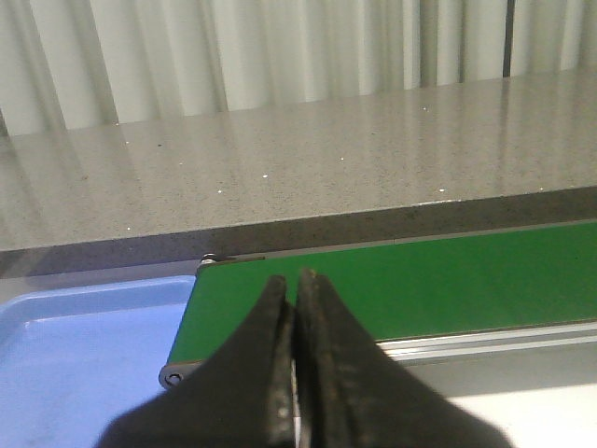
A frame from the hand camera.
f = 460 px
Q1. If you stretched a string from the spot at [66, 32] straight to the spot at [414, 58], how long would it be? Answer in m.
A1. About 0.801 m.

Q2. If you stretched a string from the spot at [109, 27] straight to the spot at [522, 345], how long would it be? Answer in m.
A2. About 1.034 m.

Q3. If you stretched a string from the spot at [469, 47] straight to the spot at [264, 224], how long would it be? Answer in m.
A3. About 0.796 m.

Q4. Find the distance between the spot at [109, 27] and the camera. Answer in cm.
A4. Roughly 103.8 cm.

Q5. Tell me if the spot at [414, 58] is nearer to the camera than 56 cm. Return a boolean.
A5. false

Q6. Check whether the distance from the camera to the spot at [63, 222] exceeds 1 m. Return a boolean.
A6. false

